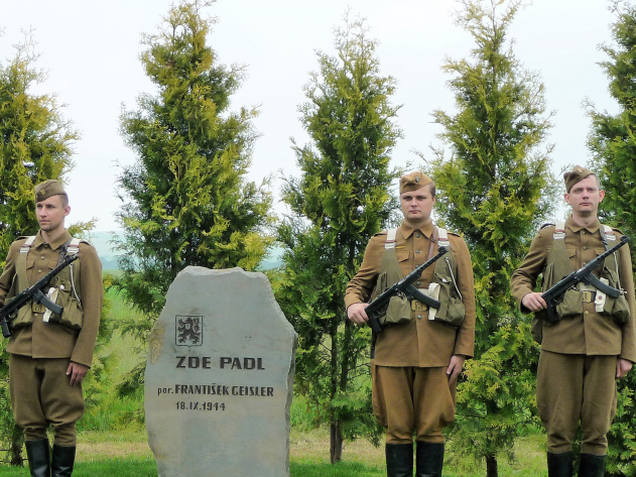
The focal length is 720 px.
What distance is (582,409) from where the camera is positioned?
5.05 metres

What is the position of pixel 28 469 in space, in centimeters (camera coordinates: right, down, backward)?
(-280, 224, -675)

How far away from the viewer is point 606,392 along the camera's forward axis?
497cm

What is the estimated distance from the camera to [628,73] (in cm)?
710

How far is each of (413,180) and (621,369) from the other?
192 cm

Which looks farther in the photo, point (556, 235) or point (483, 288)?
point (483, 288)

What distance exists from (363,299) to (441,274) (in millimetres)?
616

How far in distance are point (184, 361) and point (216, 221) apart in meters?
2.37

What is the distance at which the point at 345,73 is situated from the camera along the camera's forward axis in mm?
7506

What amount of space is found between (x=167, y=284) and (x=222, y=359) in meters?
2.39

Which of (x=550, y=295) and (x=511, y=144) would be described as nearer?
(x=550, y=295)

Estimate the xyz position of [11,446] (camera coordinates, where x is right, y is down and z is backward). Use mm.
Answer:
(-3257, 2208, -7406)

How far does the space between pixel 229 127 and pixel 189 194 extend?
0.89 meters

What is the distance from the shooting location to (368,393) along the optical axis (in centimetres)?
721

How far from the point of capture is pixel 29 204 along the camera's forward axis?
7357 mm

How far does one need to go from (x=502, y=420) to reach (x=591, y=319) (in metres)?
2.12

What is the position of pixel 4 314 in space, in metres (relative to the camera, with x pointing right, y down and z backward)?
(-2.32, 0.56, -5.18)

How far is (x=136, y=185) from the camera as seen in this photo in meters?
7.47

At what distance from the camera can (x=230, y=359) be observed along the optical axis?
5079mm

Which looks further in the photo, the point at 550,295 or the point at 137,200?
the point at 137,200

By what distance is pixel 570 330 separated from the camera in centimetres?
498
